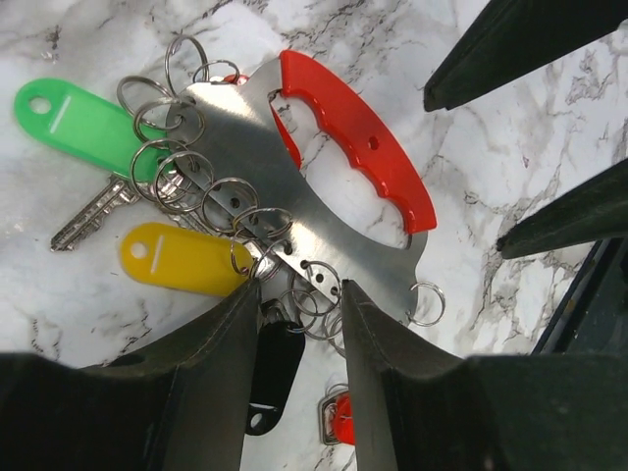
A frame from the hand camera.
- Which side of the yellow-headed key at pixel <164, 255> is the inner side, facing the red grip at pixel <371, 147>, in the image, left or right?
- right
- Suppose the yellow-headed key at pixel <164, 255> gets carried past the red grip to its far side. Would it go right or left across the image?
- right
